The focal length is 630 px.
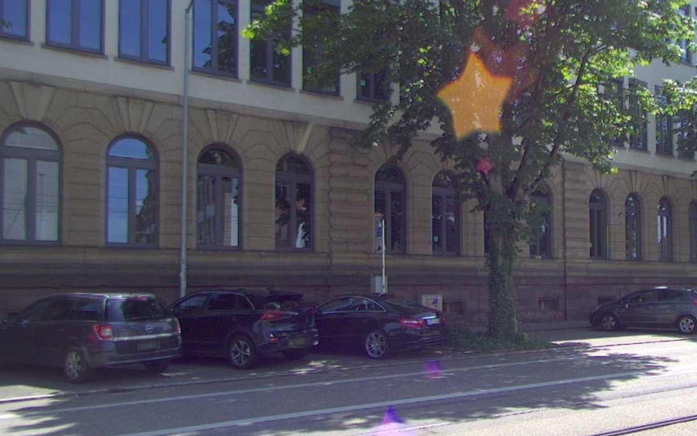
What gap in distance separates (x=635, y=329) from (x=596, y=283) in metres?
7.85

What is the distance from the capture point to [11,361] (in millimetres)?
13066

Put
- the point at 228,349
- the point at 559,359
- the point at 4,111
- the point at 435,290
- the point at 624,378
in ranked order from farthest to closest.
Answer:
the point at 435,290 > the point at 4,111 > the point at 228,349 > the point at 559,359 > the point at 624,378

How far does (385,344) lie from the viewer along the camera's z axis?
553 inches

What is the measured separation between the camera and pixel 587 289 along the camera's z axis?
2427 centimetres

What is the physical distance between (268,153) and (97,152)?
4.43 m

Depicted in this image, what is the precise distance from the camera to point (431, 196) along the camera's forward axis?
964 inches

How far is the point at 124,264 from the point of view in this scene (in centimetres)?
1751

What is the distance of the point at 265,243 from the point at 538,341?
8.58m

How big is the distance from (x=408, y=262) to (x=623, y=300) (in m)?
7.27

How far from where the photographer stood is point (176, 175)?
724 inches

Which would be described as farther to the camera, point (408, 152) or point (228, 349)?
point (408, 152)

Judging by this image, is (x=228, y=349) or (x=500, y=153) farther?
(x=500, y=153)

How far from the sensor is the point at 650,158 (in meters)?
26.9

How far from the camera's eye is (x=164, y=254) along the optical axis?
18.0 meters

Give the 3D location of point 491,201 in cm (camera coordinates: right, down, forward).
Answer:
(361, -43, 1557)

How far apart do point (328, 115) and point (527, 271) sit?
9259 mm

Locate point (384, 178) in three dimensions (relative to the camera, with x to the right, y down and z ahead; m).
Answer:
(1.25, -1.27, 21.37)

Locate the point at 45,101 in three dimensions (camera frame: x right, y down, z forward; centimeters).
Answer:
(-732, -273, 1726)

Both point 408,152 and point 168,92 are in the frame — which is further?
point 408,152

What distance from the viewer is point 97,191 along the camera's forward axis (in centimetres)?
1758

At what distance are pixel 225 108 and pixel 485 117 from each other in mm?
7701

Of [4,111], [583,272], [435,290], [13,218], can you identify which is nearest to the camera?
[4,111]
